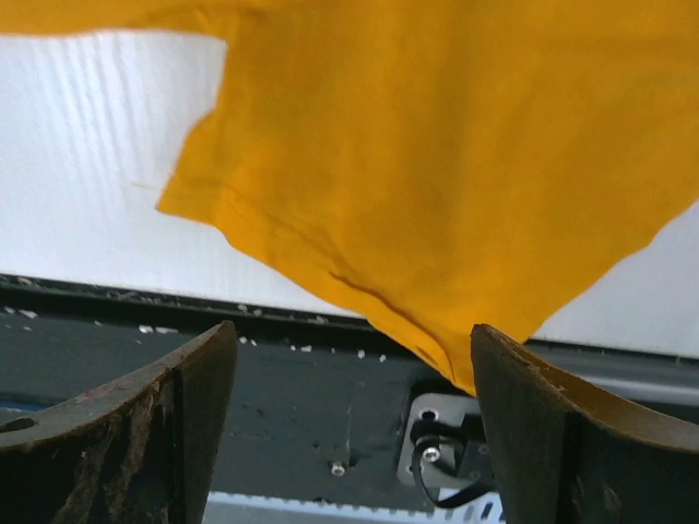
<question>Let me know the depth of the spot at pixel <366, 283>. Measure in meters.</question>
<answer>0.198 meters.</answer>
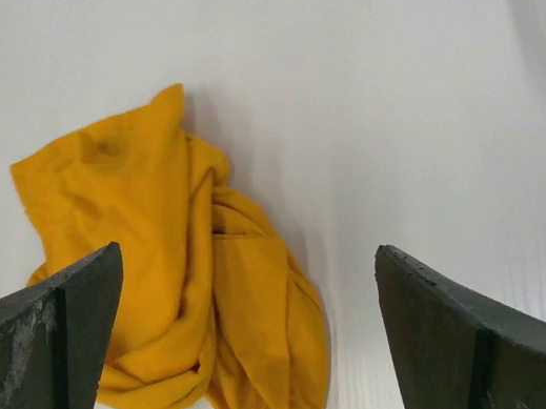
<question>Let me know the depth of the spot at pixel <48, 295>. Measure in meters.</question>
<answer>0.097 meters.</answer>
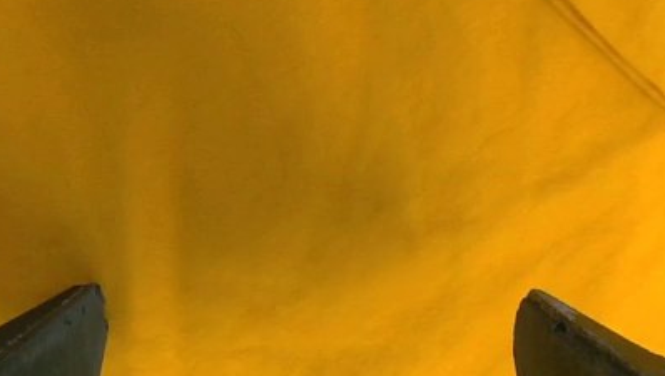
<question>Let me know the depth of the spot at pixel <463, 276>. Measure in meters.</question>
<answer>0.185 meters.</answer>
